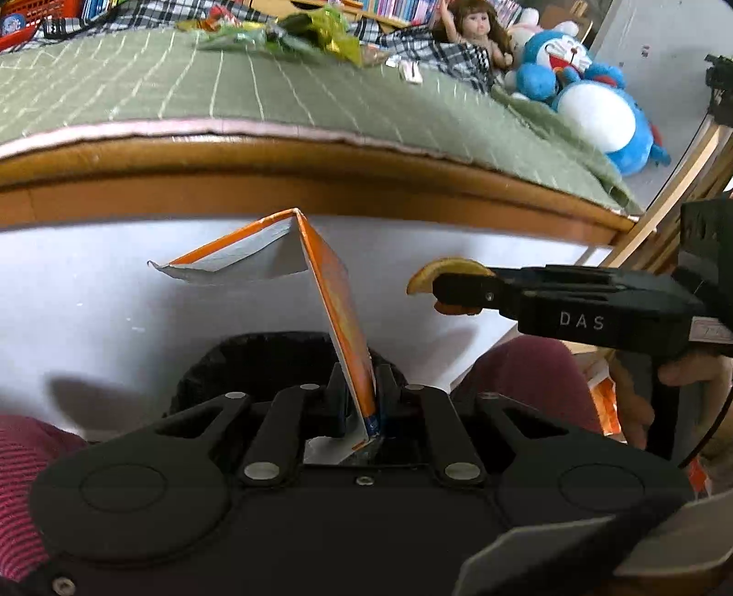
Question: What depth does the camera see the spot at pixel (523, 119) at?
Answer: It's roughly 517 mm from the lens.

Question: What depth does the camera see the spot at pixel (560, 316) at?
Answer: It's roughly 136 mm from the lens.

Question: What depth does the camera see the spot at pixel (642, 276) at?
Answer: It's roughly 164 mm from the lens.

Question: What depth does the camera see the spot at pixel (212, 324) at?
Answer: It's roughly 346 mm from the lens.

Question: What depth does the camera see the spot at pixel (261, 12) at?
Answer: It's roughly 512 mm from the lens.

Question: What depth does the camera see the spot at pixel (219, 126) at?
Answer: It's roughly 164 mm from the lens.

